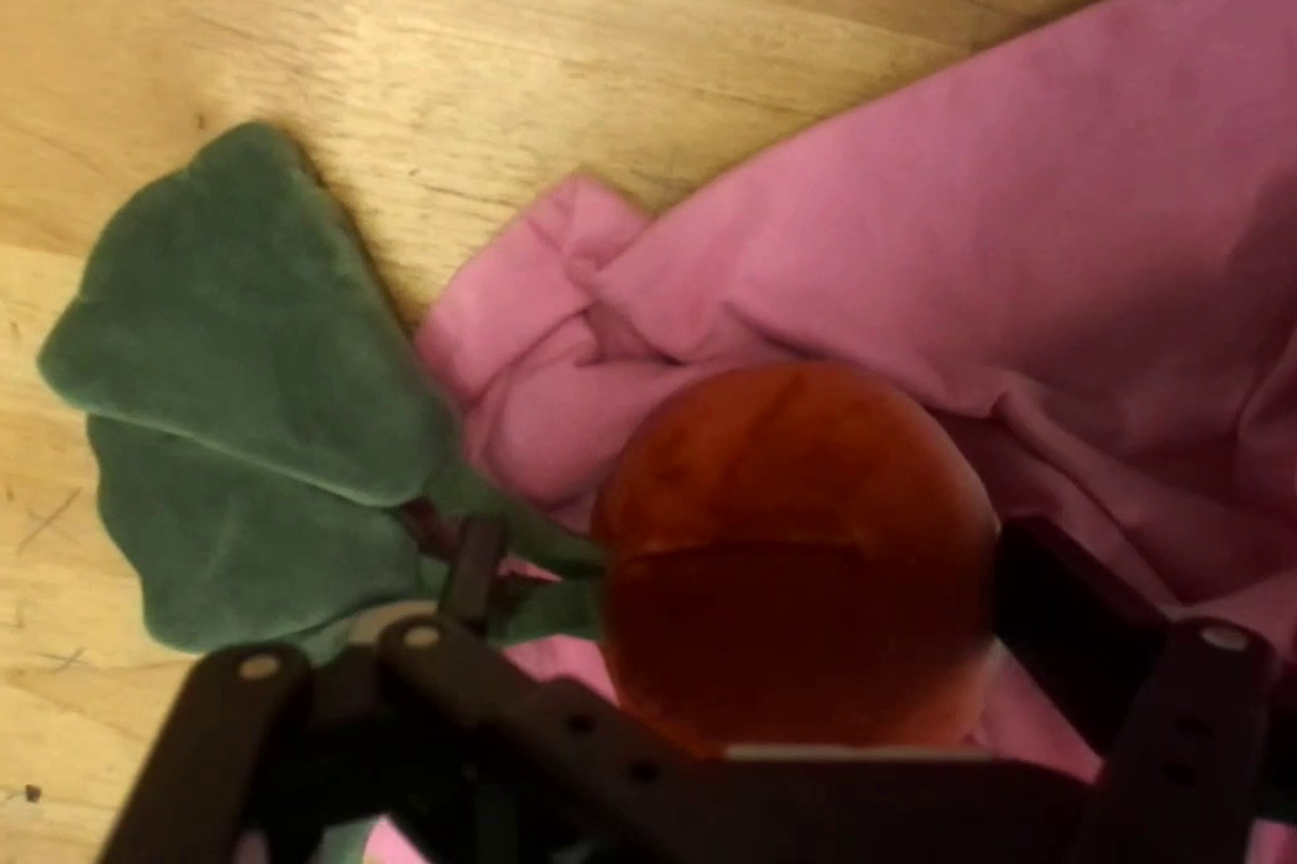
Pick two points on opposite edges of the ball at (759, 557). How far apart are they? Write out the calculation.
True size ≈ 6.5 cm
Opposite edges: (607, 561), (994, 551)
Size in pixels = √((994 - 607)² + (561 - 551)²) = 387 px
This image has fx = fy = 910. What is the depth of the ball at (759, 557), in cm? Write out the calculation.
Distance = focal length · true size / size in pixels = 910 · 6.5 / 387 = 15.3 cm
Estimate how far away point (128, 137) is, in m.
0.18
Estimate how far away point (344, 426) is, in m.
0.19
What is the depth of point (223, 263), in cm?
18.5
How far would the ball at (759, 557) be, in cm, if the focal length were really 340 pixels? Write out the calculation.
Distance = focal length · true size / size in pixels = 340 · 6.5 / 387 = 5.7 cm
